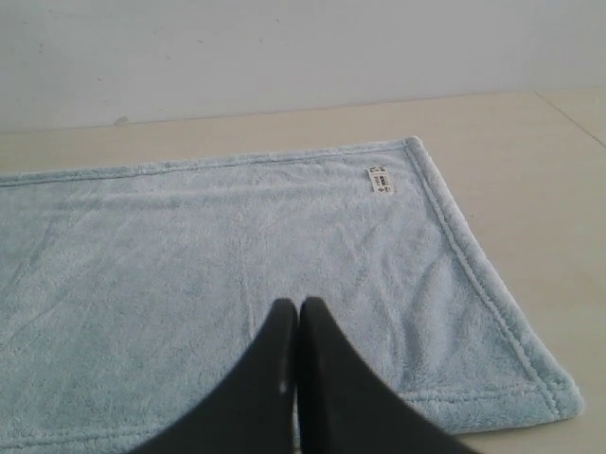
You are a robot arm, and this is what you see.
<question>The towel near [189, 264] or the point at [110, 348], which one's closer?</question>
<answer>The point at [110, 348].</answer>
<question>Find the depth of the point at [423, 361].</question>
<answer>30.7 cm.</answer>
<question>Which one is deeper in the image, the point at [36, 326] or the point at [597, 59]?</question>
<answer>The point at [597, 59].</answer>
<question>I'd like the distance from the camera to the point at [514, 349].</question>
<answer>31.0 cm.</answer>
